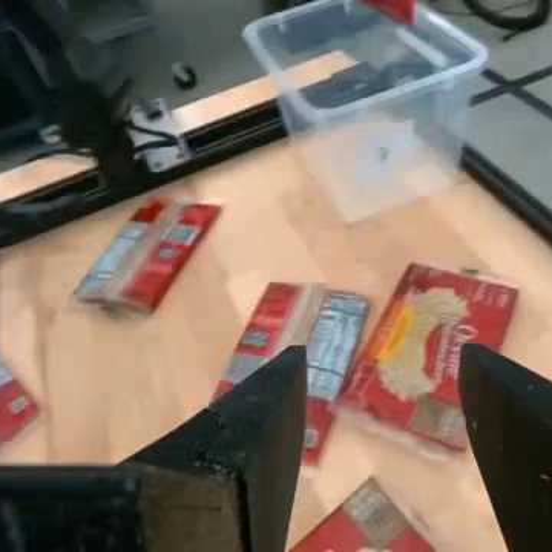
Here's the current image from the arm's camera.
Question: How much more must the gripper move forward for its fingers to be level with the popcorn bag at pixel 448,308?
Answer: around 30.3 centimeters

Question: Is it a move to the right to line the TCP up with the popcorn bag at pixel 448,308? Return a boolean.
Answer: true

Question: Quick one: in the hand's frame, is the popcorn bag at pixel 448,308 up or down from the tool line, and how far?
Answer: down: 12.2 centimeters

